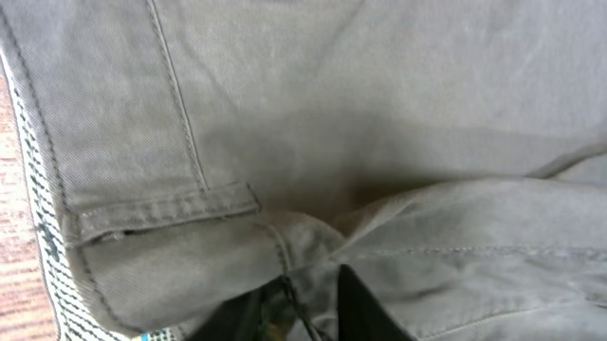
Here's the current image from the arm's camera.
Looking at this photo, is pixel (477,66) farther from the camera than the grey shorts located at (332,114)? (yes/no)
yes
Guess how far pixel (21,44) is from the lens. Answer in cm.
Around 8.3 centimetres.
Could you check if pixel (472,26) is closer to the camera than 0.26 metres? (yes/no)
yes
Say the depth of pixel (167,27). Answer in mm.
99 millimetres or so.
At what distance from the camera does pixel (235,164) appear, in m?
Maybe 0.109 metres.
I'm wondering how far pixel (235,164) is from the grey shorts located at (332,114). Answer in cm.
About 4.3 centimetres apart.
